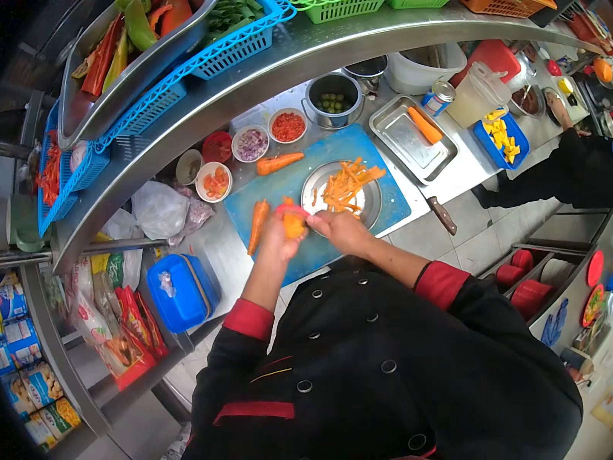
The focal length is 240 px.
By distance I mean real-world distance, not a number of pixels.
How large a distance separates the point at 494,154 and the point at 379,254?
1.812ft

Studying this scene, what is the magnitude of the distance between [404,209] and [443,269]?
26.0cm

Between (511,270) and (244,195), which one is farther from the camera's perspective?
(511,270)

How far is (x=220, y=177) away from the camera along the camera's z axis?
626 mm

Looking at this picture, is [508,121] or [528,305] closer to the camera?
[508,121]

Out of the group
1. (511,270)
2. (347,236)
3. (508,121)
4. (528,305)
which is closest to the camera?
(347,236)

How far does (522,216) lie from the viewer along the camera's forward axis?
1.299 m

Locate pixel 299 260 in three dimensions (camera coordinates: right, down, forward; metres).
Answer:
(-0.018, 0.082, 0.626)

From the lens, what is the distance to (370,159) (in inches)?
23.72

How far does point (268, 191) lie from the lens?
0.635 m

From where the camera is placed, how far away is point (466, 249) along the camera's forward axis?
54.88 inches

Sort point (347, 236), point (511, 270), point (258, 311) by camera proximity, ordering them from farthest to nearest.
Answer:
point (511, 270) → point (347, 236) → point (258, 311)

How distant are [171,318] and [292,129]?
66.2 centimetres

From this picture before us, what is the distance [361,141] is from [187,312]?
69.7 centimetres

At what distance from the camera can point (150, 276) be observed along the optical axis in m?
0.590

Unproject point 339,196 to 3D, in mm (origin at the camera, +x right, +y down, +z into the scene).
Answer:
(85, -88, 614)

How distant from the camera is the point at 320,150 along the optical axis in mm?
608

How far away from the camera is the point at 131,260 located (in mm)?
532

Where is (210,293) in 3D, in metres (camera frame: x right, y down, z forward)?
(-0.280, 0.180, 0.622)

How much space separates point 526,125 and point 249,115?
3.292 ft

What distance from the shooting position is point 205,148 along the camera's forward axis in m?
0.651

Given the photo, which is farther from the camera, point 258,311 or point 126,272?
point 126,272

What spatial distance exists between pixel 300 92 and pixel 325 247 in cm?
46.4
